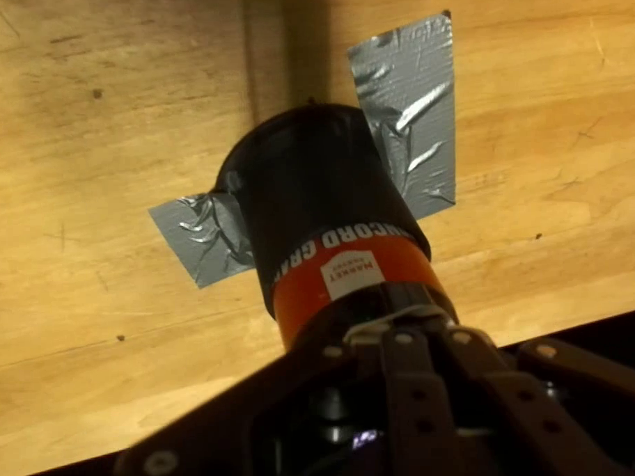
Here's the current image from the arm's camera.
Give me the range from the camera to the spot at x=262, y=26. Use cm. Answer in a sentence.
It's 20.8 centimetres away.
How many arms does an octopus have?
Eight
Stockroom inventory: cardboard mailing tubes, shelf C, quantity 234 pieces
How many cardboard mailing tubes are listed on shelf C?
234 pieces
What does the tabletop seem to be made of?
Wood
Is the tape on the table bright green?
No, it's silver-grey.
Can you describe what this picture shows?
A dark gripper is at a bottle or jar with an orange label, which sits in a black cup-like holder taped to a wooden surface.
